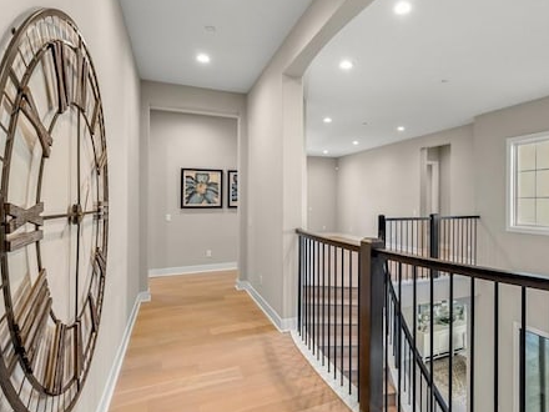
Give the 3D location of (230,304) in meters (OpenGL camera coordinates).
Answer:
(-0.54, -1.29, -4.42)

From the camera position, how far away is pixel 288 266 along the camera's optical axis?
134 inches

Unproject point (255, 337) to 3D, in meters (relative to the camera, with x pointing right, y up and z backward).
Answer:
(-0.16, -1.30, -3.28)

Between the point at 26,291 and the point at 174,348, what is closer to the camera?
the point at 26,291

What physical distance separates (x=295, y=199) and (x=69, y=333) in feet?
7.55

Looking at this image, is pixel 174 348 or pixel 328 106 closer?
pixel 174 348

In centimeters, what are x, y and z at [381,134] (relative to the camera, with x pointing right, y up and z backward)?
(260, 172, -763)

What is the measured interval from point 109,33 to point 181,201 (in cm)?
407

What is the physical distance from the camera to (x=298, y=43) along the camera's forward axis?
3013 mm

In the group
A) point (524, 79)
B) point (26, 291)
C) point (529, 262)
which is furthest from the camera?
point (529, 262)

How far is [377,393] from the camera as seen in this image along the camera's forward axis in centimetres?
197

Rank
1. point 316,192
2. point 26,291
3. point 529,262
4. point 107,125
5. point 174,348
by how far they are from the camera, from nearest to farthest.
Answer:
point 26,291 → point 107,125 → point 174,348 → point 529,262 → point 316,192

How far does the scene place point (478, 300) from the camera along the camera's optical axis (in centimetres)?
537

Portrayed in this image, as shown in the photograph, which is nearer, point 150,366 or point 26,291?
point 26,291

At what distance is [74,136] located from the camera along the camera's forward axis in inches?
64.2

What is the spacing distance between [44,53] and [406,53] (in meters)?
3.29

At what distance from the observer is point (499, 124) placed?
5213 millimetres

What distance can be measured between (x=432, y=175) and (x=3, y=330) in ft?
28.4

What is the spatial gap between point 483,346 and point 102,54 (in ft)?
21.5

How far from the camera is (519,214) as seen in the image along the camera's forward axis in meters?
4.96

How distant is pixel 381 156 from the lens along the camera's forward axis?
922cm

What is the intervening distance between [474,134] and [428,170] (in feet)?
7.46

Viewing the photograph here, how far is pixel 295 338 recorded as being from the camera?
10.4 feet
